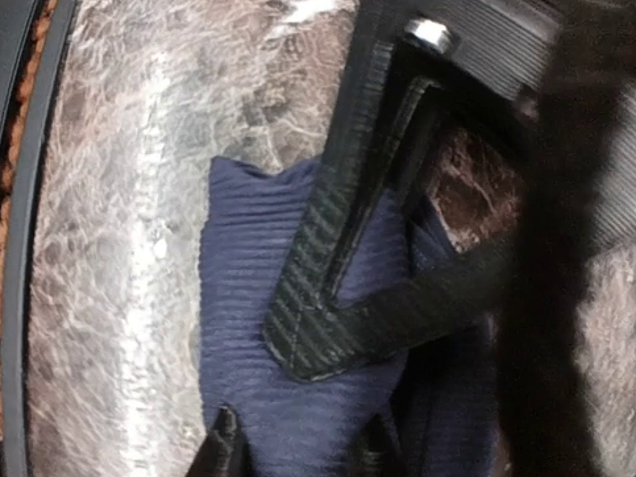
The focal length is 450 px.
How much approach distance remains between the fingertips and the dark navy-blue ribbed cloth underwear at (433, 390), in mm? 12 millimeters.
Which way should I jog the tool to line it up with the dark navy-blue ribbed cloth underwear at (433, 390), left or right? Right.
